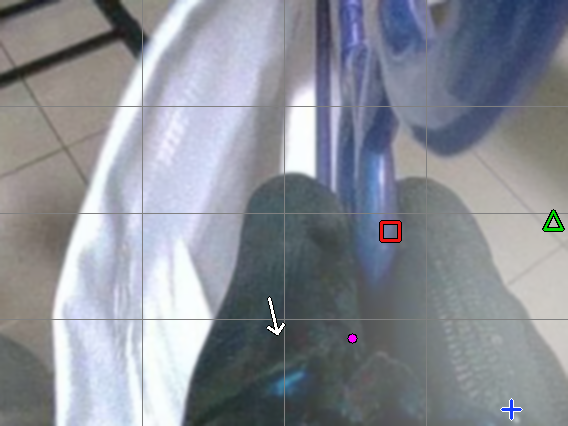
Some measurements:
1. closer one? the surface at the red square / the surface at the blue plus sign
the surface at the blue plus sign
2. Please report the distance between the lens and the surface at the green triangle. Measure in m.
1.089 meters
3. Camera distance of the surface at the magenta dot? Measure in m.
0.064 meters
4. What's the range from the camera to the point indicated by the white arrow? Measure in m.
0.064 meters
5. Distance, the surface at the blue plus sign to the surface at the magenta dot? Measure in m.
0.015 meters
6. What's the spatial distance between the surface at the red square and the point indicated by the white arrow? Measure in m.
0.021 meters
